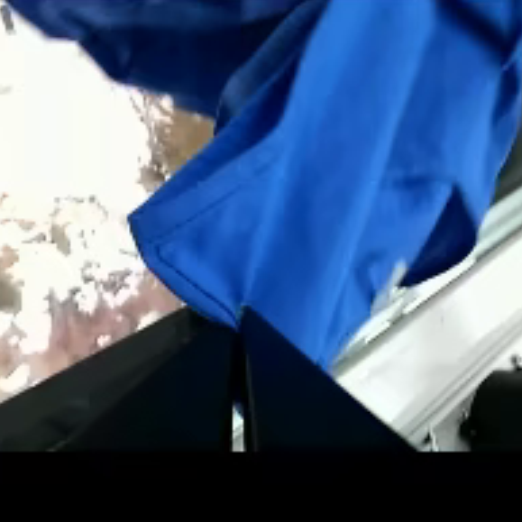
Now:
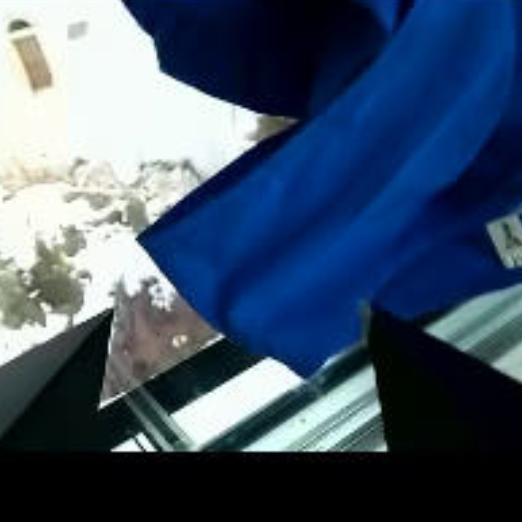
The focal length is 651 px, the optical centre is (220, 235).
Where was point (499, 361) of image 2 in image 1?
[333, 372]
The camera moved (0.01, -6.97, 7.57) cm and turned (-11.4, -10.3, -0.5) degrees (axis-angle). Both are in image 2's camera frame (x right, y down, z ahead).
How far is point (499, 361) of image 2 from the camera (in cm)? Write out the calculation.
In image 1: (333, 372)
Lens distortion: small
Without the rotation = (333, 372) rotated by (11.4, 10.3, 0.5) degrees = (454, 245)
Disparity in y = 245 − 361 = -116 px
Pixels from centre = 245 − 235 = 10 px
Depth = (focal length × move down − pixels from centre × move ahead) ÷ disparity = (651 × (-6.97) − 10 × 7.57) ÷ (-116) = (-4537.47 − 75.7) ÷ (-116) = -4613.17 ÷ (-116) = 39.8 cm
